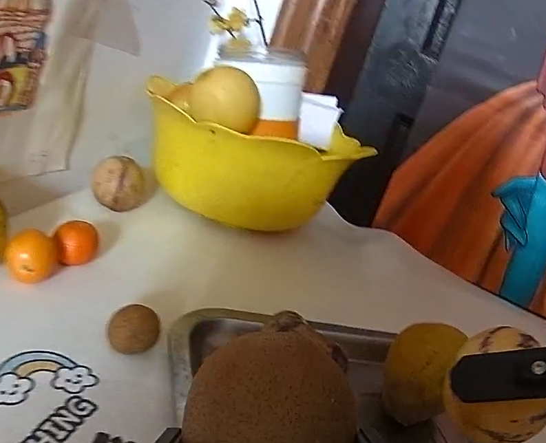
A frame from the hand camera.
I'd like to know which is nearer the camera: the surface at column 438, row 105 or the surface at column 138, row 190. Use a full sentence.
Of the surface at column 438, row 105 and the surface at column 138, row 190, the camera is closer to the surface at column 138, row 190.
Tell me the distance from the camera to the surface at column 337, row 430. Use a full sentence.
In camera coordinates, the surface at column 337, row 430 has a depth of 12.5 cm.
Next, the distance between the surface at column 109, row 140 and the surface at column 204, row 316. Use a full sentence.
The surface at column 204, row 316 lies at a distance from the surface at column 109, row 140 of about 24.0 cm.
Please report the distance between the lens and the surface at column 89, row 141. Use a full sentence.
The camera's distance to the surface at column 89, row 141 comes out to 43.0 cm.
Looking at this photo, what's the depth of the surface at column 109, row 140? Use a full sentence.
The depth of the surface at column 109, row 140 is 45.9 cm.
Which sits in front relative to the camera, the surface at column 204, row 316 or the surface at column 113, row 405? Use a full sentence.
Of the surface at column 204, row 316 and the surface at column 113, row 405, the camera is closer to the surface at column 113, row 405.
